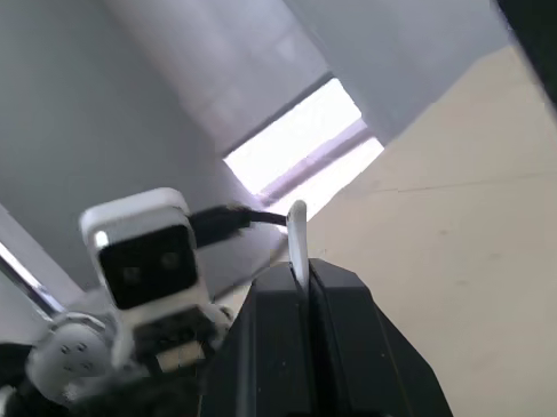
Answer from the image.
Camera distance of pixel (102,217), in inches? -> around 7.6 inches
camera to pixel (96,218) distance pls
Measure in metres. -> around 0.193 metres
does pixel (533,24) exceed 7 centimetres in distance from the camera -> yes
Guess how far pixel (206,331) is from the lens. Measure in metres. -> around 0.218 metres
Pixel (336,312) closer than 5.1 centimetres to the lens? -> no
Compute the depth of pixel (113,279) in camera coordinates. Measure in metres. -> around 0.195 metres
